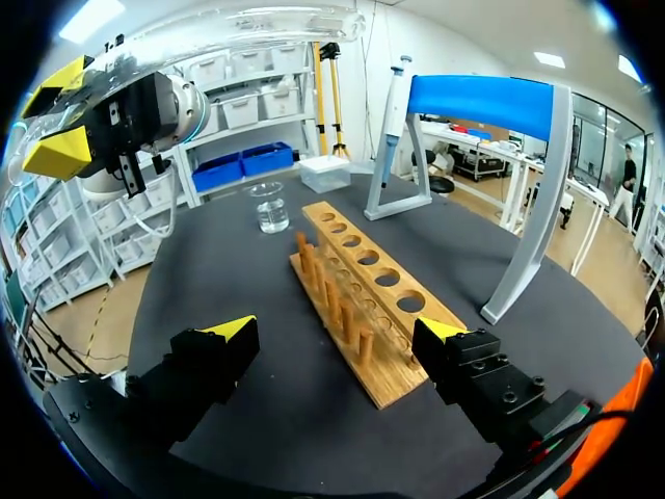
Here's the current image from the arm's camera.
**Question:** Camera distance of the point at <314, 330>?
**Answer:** About 231 millimetres

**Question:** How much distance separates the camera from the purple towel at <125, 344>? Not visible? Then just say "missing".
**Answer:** missing

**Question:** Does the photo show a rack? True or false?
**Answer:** True

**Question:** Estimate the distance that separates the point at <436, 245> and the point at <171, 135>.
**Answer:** About 403 millimetres

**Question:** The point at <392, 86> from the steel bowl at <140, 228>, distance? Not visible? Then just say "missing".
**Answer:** missing

